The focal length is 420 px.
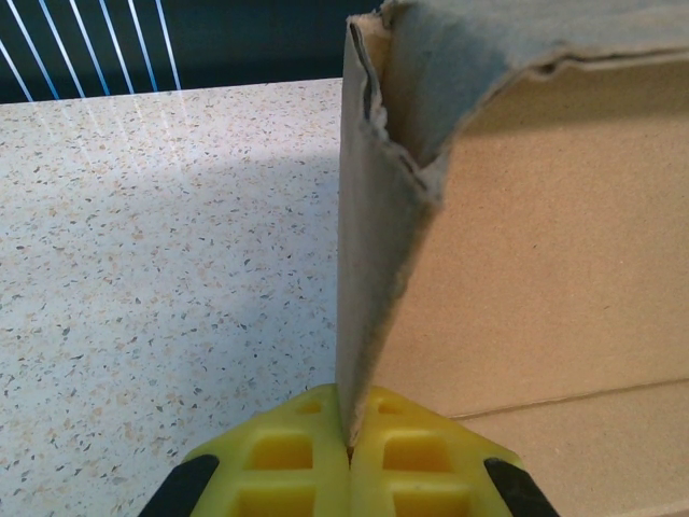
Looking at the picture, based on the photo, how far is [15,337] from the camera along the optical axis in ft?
0.640

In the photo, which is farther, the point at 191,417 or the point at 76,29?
the point at 76,29

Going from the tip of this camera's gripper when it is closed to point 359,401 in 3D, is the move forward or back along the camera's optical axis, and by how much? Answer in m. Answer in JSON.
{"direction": "back", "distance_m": 0.023}

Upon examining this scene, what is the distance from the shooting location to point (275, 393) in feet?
0.620

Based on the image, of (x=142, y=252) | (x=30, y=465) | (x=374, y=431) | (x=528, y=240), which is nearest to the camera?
(x=374, y=431)

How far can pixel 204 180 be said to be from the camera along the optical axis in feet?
0.887

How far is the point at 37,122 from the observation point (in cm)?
29.3

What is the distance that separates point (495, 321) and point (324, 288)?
0.099m

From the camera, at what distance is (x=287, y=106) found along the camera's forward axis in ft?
1.081

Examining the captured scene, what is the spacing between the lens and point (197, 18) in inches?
12.39

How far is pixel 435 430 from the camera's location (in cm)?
7.1

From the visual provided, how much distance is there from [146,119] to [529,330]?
290mm

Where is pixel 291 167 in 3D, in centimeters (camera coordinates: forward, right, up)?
(28.5, -3.6, 6.1)

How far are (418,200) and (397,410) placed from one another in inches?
1.88

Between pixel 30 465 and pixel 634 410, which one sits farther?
pixel 634 410

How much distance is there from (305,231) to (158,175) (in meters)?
0.105

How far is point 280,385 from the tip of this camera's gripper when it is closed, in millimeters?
106

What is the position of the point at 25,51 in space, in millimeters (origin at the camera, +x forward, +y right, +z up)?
(298, -229, 148)

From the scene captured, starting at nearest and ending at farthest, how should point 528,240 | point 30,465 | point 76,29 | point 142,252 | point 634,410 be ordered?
point 528,240, point 30,465, point 634,410, point 142,252, point 76,29

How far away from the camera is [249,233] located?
0.246m

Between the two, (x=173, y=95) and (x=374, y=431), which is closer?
(x=374, y=431)

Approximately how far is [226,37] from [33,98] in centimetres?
15.6

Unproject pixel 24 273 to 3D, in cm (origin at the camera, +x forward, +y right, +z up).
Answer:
(21.7, -16.7, -0.8)

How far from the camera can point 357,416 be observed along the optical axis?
74 mm

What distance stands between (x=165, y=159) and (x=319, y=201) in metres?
0.109

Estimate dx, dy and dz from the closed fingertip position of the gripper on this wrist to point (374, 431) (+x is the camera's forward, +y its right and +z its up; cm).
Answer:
(-2.3, 0.4, 0.5)

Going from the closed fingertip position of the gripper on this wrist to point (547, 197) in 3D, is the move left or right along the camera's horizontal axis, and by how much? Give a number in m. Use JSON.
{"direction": "right", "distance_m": 0.059}
